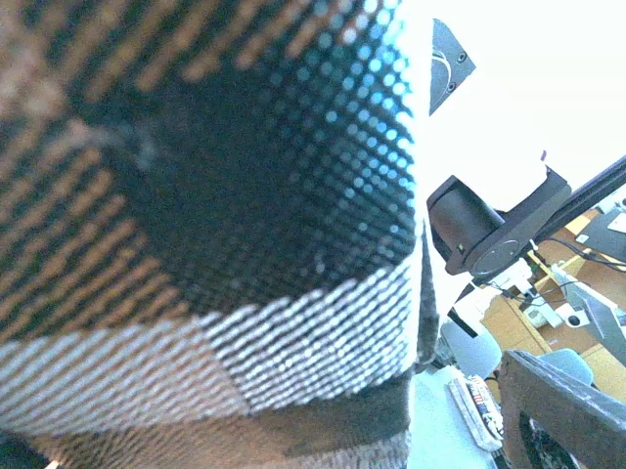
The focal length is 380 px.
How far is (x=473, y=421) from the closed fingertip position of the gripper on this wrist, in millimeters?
903

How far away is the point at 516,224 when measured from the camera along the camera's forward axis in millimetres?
356

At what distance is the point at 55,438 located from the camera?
6.1 centimetres

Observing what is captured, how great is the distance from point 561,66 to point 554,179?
0.35 metres

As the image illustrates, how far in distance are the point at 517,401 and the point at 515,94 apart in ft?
2.11

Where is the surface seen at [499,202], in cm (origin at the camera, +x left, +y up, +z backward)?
(-17.2, 3.0, -34.5)

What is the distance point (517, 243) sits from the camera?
37.3 centimetres

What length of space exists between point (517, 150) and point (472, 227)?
0.10 m

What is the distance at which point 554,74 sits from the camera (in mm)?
579

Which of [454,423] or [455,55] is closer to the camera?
[455,55]

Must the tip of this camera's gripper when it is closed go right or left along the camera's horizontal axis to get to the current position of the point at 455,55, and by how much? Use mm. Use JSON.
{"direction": "right", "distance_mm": 79}

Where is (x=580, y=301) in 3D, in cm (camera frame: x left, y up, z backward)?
(-56.8, -13.8, -79.4)

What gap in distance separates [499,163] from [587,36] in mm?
423

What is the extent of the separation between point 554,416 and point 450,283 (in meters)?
0.38

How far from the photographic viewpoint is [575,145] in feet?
2.07

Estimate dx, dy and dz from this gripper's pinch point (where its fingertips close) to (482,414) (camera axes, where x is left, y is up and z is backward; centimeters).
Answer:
(-38.3, -36.3, -74.7)

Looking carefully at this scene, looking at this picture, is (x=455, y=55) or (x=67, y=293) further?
(x=455, y=55)

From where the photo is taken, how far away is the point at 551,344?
246.3 centimetres

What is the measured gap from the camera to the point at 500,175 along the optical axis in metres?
0.31

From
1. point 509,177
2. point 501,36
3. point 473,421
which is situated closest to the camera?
point 509,177

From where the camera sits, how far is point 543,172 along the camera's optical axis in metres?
0.33

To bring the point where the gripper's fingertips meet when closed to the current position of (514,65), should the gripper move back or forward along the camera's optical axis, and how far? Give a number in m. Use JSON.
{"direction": "forward", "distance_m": 0.484}

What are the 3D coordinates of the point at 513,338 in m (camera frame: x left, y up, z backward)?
(-1.421, -0.720, -2.655)

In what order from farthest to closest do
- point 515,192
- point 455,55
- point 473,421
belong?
point 473,421 > point 515,192 > point 455,55

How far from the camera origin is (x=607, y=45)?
54.8cm

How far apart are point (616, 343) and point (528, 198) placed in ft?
2.08

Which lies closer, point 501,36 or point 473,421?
point 501,36
